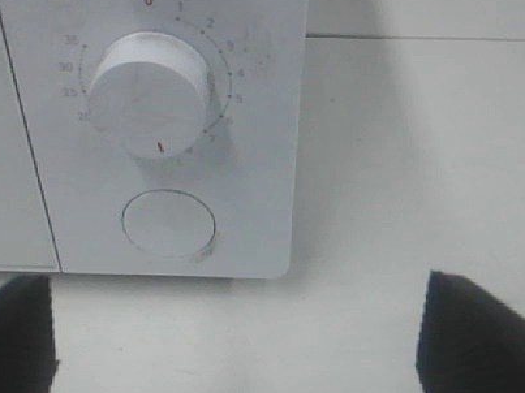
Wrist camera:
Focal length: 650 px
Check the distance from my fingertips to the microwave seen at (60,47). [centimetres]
12.1 cm.
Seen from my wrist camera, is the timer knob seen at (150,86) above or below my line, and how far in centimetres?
Up: 2.2 cm.
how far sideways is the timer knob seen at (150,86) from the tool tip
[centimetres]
Left: 2.4 cm.
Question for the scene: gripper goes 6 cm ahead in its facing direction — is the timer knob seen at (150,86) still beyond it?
Yes.
